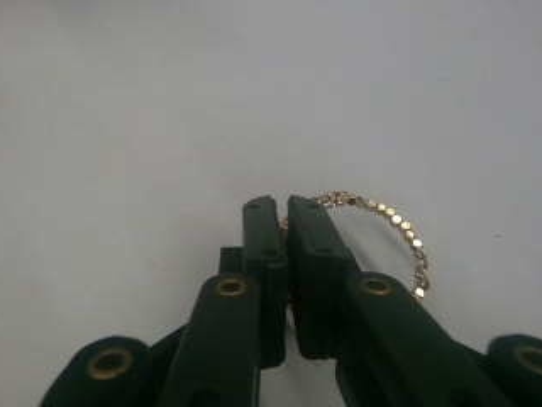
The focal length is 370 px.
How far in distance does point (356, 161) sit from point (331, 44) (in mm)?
75

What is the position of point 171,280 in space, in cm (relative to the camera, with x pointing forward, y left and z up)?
(11.3, 3.1, -2.4)

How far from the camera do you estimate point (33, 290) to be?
0.106 meters

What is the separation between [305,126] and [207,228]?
62 mm

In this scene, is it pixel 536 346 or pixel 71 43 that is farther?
pixel 71 43

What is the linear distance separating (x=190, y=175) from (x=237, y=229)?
1.13 inches

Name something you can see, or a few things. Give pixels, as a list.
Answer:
- gold beaded bracelet (397, 226)

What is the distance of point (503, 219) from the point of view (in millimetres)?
140

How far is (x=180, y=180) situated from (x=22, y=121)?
72mm

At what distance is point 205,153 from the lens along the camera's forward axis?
0.142m

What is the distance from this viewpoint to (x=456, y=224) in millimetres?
137

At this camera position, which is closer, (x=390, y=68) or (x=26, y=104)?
(x=26, y=104)

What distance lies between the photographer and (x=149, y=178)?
133 mm

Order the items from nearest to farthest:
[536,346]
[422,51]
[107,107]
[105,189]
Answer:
[536,346], [105,189], [107,107], [422,51]

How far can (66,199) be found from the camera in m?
0.124

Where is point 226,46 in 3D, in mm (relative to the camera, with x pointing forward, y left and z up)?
(179, 22, 77)

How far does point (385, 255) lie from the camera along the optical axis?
12.2 cm

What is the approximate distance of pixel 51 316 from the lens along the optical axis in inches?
4.06
